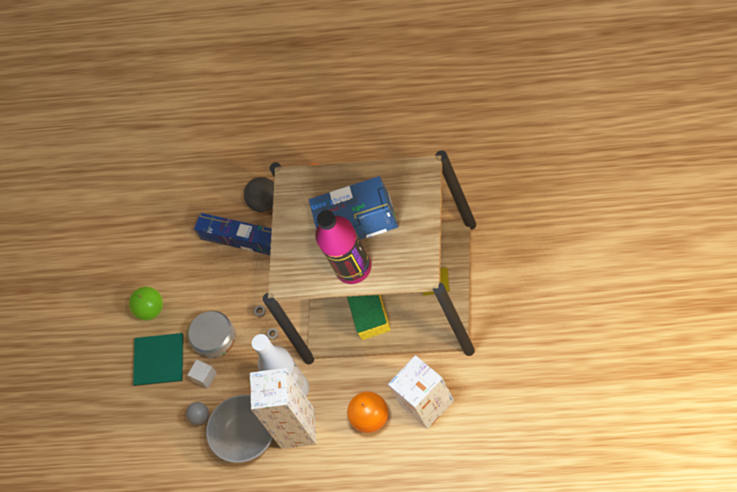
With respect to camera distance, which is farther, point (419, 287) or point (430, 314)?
point (430, 314)

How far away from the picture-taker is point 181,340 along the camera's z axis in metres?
4.24

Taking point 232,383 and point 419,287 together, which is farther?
point 232,383

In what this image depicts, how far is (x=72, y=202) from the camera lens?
174.20 inches

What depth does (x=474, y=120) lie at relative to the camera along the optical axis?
14.120ft

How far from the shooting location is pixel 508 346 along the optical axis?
4.10 metres

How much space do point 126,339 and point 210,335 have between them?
0.591 ft

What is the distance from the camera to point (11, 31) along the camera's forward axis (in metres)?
4.62

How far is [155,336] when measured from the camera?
13.972 feet

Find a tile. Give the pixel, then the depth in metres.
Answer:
[158, 359], 4.238 metres

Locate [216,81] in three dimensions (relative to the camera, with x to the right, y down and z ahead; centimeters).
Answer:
(-29.7, -32.1, 446.4)

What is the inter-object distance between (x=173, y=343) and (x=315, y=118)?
20.35 inches

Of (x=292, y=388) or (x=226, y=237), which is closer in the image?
(x=292, y=388)

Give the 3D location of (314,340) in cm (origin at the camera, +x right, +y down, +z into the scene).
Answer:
(-9.9, 17.2, 417.7)

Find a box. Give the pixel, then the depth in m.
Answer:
(282,408), 3.936 m

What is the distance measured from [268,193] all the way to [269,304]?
406 mm

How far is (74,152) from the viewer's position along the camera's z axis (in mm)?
4470

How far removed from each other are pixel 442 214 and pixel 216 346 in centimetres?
48.6

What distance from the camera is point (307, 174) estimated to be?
157.54 inches
